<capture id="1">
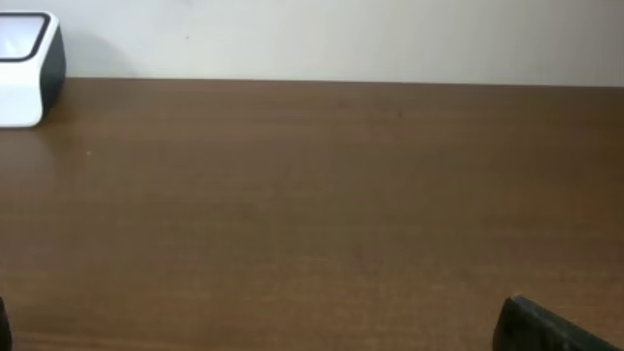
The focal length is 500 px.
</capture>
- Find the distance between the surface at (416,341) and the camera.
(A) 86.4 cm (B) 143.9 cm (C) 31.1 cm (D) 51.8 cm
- C
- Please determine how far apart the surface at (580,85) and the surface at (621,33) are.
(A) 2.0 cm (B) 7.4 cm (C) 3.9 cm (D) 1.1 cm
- B
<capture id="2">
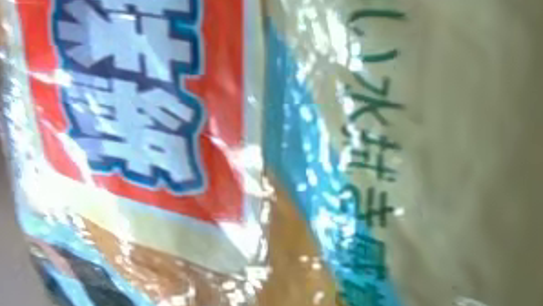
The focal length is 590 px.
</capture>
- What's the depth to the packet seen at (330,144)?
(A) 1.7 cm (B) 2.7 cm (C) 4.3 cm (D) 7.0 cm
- D
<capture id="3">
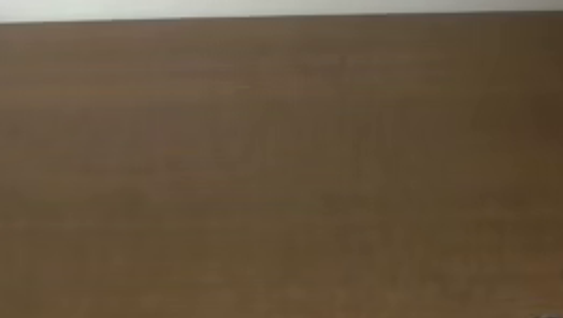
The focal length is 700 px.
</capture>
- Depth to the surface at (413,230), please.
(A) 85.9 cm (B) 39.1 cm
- B
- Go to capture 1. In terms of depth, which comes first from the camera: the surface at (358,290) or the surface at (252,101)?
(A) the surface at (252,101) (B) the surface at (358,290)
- B
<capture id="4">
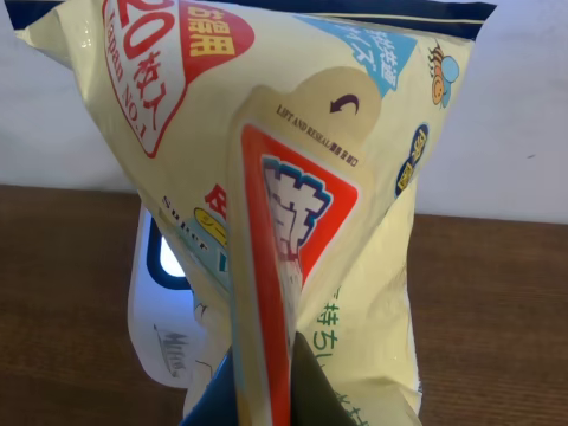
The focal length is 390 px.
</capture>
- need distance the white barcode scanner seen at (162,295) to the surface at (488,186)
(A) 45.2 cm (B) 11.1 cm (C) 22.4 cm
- C
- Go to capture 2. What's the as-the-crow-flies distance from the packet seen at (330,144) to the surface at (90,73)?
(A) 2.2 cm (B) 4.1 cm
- B
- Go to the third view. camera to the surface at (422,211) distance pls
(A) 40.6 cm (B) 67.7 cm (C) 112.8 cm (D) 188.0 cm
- A
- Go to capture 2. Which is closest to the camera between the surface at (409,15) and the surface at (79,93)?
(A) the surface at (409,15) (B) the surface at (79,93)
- A
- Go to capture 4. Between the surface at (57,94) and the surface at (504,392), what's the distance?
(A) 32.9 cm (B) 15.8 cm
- A
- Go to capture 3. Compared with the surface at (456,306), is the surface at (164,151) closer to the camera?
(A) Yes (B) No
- B
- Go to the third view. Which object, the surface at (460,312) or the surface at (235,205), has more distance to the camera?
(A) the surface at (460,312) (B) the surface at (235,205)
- B
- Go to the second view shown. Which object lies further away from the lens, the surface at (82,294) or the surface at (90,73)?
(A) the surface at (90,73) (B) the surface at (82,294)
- B
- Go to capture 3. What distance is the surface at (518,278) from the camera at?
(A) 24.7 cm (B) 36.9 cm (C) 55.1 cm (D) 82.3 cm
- B
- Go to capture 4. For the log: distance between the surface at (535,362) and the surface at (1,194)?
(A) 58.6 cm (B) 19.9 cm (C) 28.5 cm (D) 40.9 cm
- D
